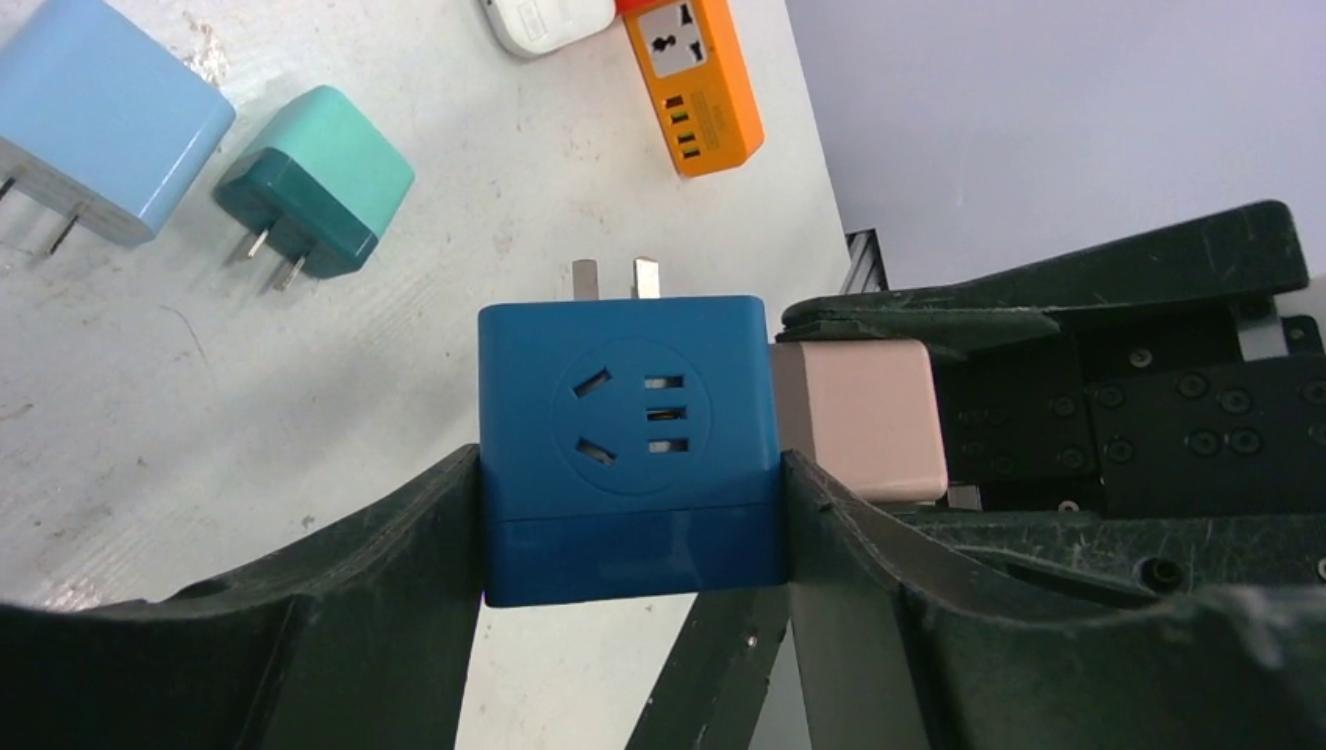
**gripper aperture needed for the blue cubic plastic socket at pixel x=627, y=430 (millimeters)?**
57 mm

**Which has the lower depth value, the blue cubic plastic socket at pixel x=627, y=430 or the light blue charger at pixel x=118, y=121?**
the blue cubic plastic socket

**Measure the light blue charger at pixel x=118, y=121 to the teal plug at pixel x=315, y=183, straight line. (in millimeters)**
48 mm

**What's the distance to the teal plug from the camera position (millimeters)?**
198 mm

